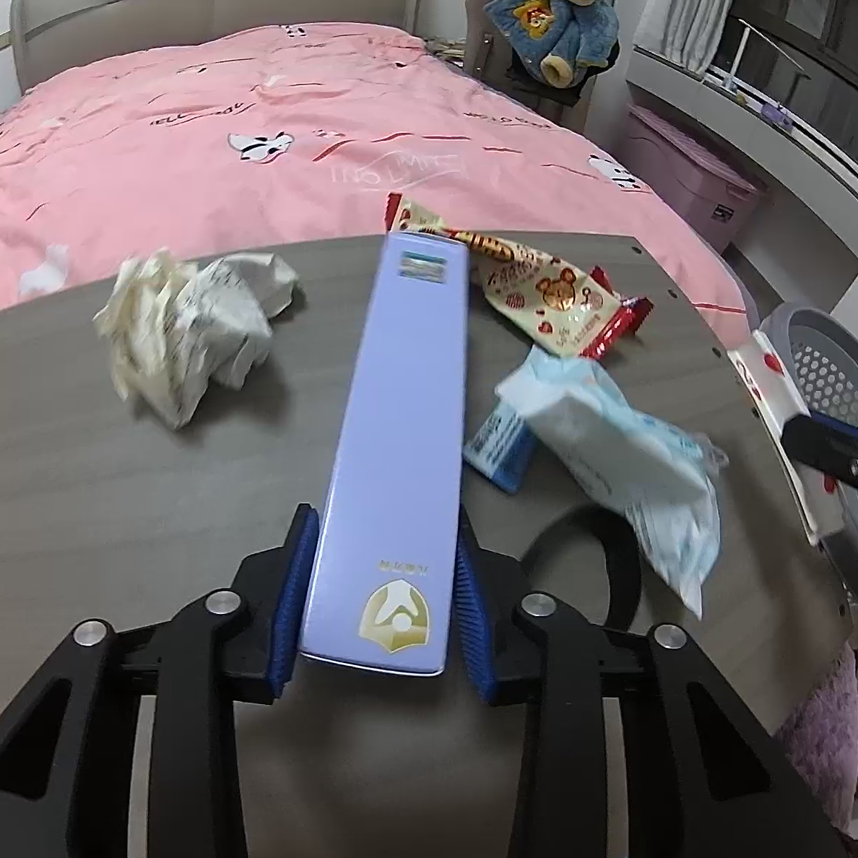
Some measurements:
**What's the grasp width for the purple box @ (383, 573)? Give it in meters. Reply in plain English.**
The span of the purple box @ (383, 573) from edge to edge is 0.031 meters.

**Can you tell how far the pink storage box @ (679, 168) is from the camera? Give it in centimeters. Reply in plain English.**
In this image, the depth of the pink storage box @ (679, 168) is roughly 129.0 centimeters.

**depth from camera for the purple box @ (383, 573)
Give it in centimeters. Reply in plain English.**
Along the camera's viewing axis, the purple box @ (383, 573) is 9.2 centimeters out.

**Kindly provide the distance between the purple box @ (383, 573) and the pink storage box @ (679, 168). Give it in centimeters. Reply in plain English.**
The segment joining the purple box @ (383, 573) and the pink storage box @ (679, 168) has a length of 201.6 centimeters.

